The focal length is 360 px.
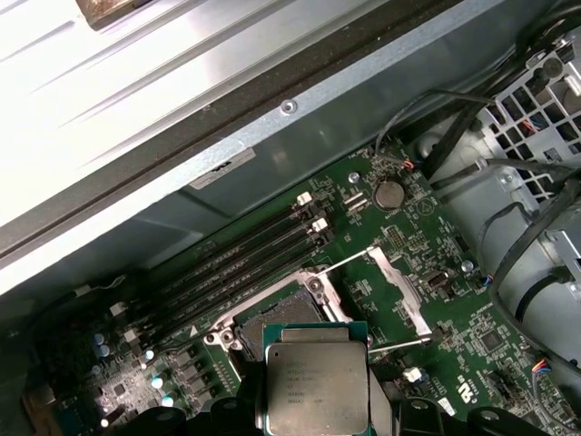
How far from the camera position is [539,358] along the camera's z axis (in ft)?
0.785

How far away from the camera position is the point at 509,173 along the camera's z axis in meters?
0.265

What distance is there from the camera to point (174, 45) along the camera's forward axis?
0.295 meters

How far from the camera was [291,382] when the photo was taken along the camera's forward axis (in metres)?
0.142

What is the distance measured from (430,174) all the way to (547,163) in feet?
0.239

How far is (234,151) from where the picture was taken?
0.368ft

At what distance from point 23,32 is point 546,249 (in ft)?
1.476

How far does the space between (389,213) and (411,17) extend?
15.8cm

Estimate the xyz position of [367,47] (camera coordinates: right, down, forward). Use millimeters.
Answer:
(25, -56, 114)

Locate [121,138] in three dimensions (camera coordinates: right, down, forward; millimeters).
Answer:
(-138, -68, 290)

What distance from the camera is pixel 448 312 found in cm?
24.9

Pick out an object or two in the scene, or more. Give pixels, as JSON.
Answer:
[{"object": "cover", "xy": [408, 292]}]

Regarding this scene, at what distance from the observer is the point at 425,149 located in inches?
10.81

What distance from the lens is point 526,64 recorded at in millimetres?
214

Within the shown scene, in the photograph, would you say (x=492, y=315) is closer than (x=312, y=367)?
No

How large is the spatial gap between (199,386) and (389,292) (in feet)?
0.483

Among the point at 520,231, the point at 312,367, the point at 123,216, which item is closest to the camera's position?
the point at 123,216

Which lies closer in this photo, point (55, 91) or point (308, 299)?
point (308, 299)
